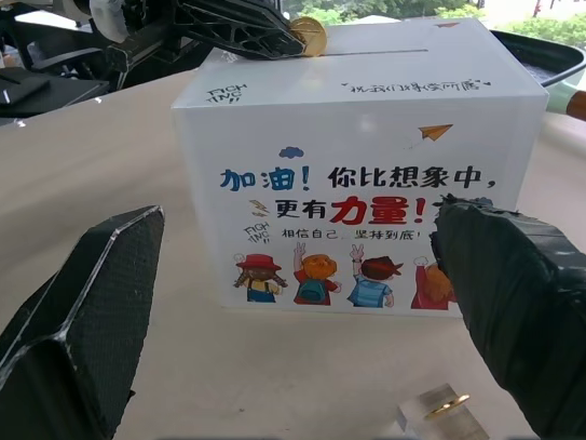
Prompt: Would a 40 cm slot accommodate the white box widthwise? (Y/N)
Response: Y

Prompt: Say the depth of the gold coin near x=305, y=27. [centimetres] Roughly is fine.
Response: 23

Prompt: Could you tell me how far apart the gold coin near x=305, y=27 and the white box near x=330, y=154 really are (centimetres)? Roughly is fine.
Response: 8

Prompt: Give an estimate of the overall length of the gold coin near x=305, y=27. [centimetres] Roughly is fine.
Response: 2

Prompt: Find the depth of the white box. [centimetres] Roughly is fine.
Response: 20

